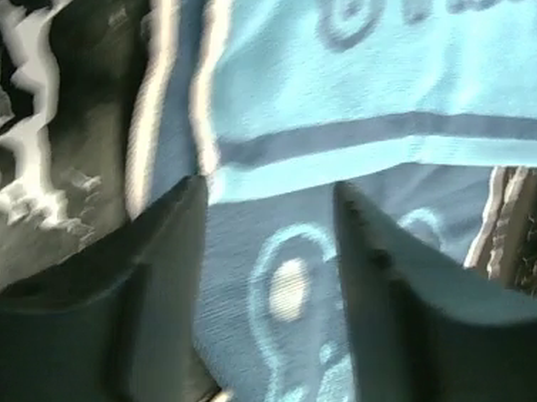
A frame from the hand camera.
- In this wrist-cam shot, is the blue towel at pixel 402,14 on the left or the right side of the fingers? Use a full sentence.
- Measured against the claw, the blue towel at pixel 402,14 lies right.
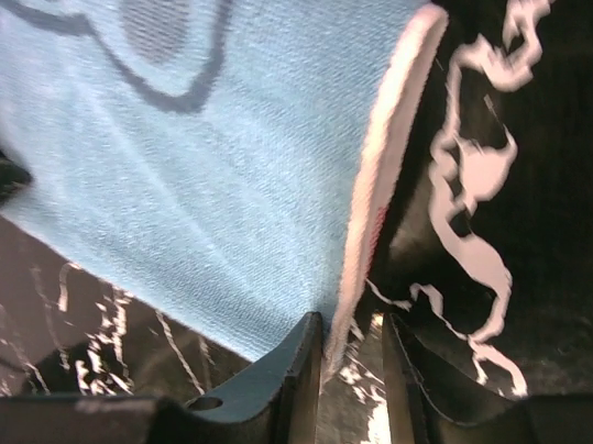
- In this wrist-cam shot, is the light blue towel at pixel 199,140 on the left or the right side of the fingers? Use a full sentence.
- Measured against the claw, the light blue towel at pixel 199,140 lies left.
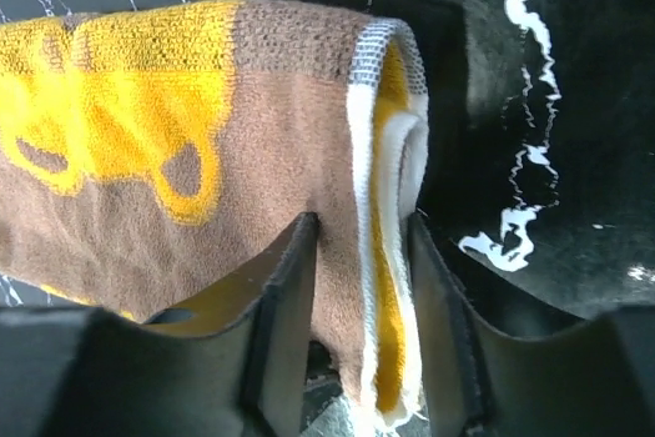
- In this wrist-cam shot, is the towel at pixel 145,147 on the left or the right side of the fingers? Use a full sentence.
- Measured against the claw, the towel at pixel 145,147 lies left.
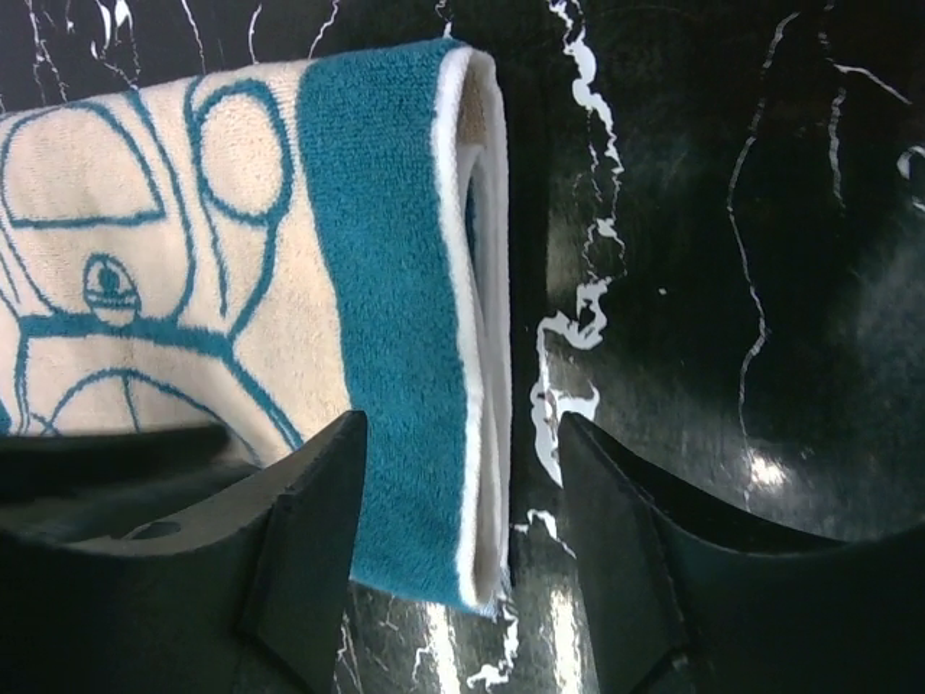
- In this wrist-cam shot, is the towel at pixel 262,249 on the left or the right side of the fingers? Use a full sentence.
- Measured against the claw, the towel at pixel 262,249 lies left.
